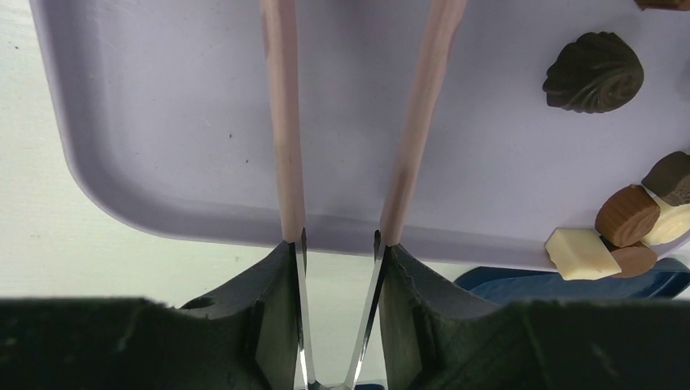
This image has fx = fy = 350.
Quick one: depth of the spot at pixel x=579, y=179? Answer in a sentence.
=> The estimated depth of the spot at pixel x=579, y=179 from the camera is 17.1 centimeters.
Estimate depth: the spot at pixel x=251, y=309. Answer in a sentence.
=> The depth of the spot at pixel x=251, y=309 is 6.8 centimeters.
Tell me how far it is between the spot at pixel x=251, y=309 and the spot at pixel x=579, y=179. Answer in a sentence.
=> A string stretched from the spot at pixel x=251, y=309 to the spot at pixel x=579, y=179 would measure 17.2 centimeters.
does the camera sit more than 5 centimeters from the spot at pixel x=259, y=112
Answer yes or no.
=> Yes
